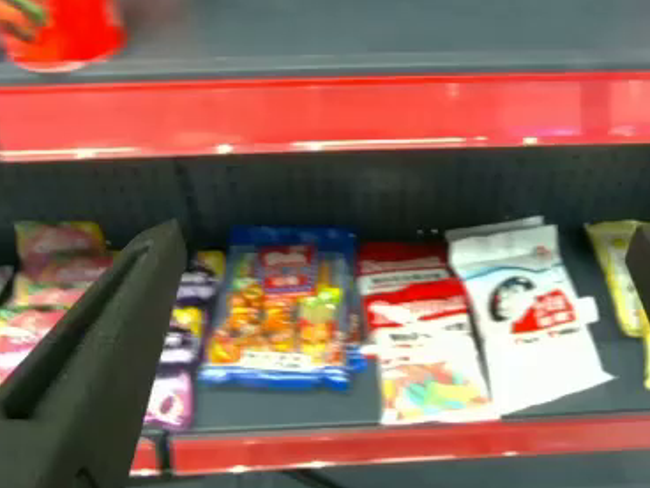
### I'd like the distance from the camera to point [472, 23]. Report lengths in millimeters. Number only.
361

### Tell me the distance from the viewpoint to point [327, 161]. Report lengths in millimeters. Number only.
732

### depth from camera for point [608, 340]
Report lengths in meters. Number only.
0.666

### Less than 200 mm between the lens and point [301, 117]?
No

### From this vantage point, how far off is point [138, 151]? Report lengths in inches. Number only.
13.1

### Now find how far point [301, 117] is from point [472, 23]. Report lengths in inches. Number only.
5.1

